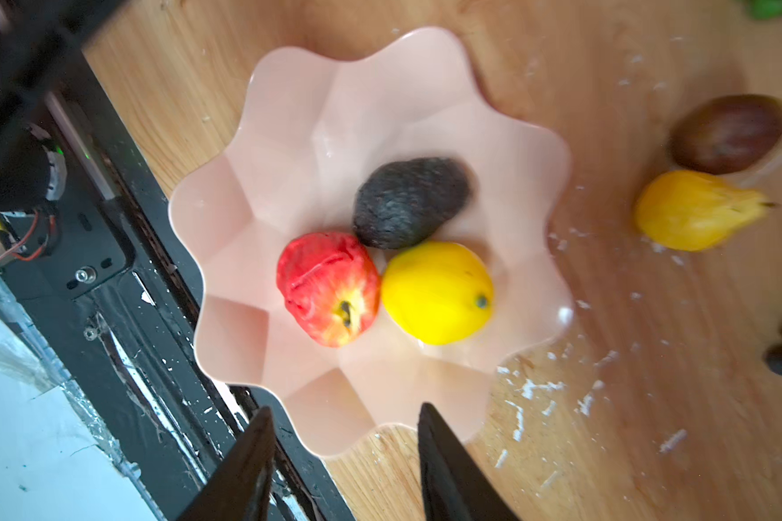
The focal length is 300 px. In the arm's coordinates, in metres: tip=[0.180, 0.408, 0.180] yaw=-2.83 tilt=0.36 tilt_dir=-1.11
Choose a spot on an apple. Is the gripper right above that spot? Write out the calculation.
Apple: pixel (328, 283)
Spot straight below the gripper: (351, 318)
Gap right in the image ≈ -0.013 m
Gap up in the image ≈ 0.022 m
Image right, in the arm's axes = (cos(yaw), sin(yaw)) = (cos(-2.83), sin(-2.83)) = (-0.952, -0.307)
Image up, in the arm's axes = (-sin(yaw), cos(yaw)) = (0.307, -0.952)
Move = gap right · image right + gap up · image up = -0.013 · (-0.952, -0.307) + 0.022 · (0.307, -0.952) = (0.019, -0.017) m
Target = tip + move = (0.180, 0.408) + (0.019, -0.017) = (0.199, 0.391) m
Length of the move = √(0.019² + (-0.017)²) = 0.025 m
Lined up (within 0.02 m)? 0.025 ≥ 0.02, so no
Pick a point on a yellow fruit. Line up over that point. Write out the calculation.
Yellow fruit: pixel (435, 283)
Spot straight below the gripper: (351, 318)
Gap right in the image ≈ 0.048 m
Gap up in the image ≈ 0.024 m
Image right, in the arm's axes = (cos(yaw), sin(yaw)) = (cos(-2.83), sin(-2.83)) = (-0.952, -0.307)
Image up, in the arm's axes = (-sin(yaw), cos(yaw)) = (0.307, -0.952)
Move = gap right · image right + gap up · image up = 0.048 · (-0.952, -0.307) + 0.024 · (0.307, -0.952) = (-0.038, -0.038) m
Target = tip + move = (0.180, 0.408) + (-0.038, -0.038) = (0.142, 0.370) m
Length of the move = √((-0.038)² + (-0.038)²) = 0.054 m
Lined up before moving (within 0.02 m)? 0.054 ≥ 0.02, so no
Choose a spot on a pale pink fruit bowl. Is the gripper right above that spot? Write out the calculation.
Pale pink fruit bowl: pixel (335, 118)
Spot straight below the gripper: (351, 318)
Gap right in the image ≈ -0.012 m
Gap up in the image ≈ 0.122 m
Image right, in the arm's axes = (cos(yaw), sin(yaw)) = (cos(-2.83), sin(-2.83)) = (-0.952, -0.307)
Image up, in the arm's axes = (-sin(yaw), cos(yaw)) = (0.307, -0.952)
Move = gap right · image right + gap up · image up = -0.012 · (-0.952, -0.307) + 0.122 · (0.307, -0.952) = (0.049, -0.112) m
Target = tip + move = (0.180, 0.408) + (0.049, -0.112) = (0.229, 0.296) m
Length of the move = √(0.049² + (-0.112)²) = 0.122 m
Lined up (within 0.02 m)? 0.122 ≥ 0.02, so no
